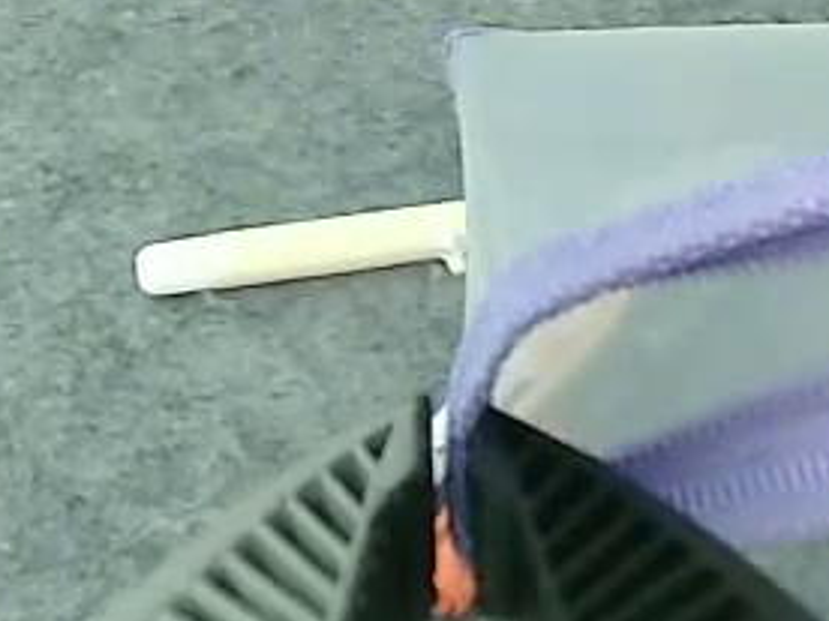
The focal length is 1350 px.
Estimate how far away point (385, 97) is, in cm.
32.3
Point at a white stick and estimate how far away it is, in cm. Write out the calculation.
Pixel: (298, 250)
Opposite edges: (133, 262), (462, 237)
Size in the image = √((462 − 133)² + (262 − 237)²) = 330 px
Physical size ≈ 6.8 cm
Distance = focal length × physical size ÷ size in the image = 1350 × 6.8 ÷ 330 = 27.8 cm
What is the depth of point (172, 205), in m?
0.298
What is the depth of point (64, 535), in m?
0.250
